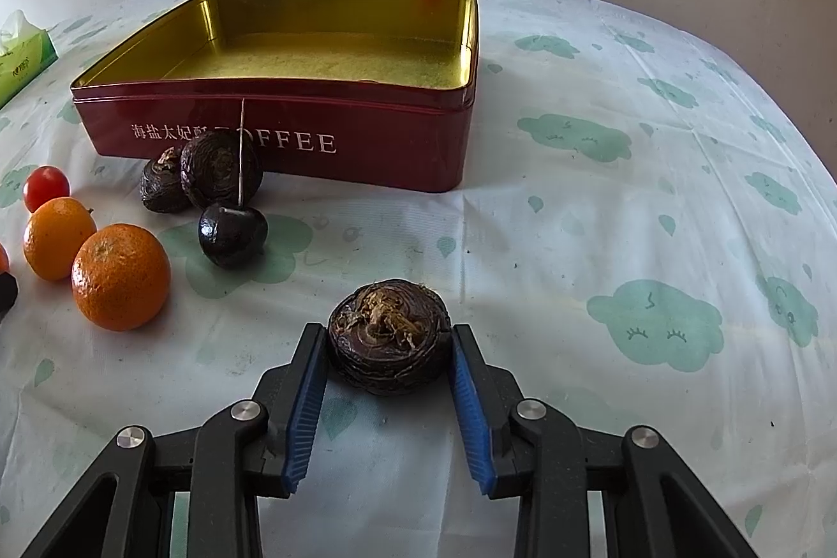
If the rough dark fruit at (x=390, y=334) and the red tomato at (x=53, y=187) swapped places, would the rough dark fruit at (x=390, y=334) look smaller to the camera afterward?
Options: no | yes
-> yes
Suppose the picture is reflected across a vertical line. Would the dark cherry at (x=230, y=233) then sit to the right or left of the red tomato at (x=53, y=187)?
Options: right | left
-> left
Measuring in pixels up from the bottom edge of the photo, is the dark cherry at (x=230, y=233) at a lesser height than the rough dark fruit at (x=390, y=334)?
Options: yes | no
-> no
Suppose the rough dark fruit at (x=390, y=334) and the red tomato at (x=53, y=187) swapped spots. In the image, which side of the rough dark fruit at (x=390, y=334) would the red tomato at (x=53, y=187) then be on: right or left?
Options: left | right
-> right
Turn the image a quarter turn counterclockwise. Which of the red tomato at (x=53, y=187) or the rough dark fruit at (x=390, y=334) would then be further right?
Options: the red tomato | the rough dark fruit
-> the rough dark fruit
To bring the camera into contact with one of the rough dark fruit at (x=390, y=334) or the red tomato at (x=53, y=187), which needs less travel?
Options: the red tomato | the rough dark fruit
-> the rough dark fruit
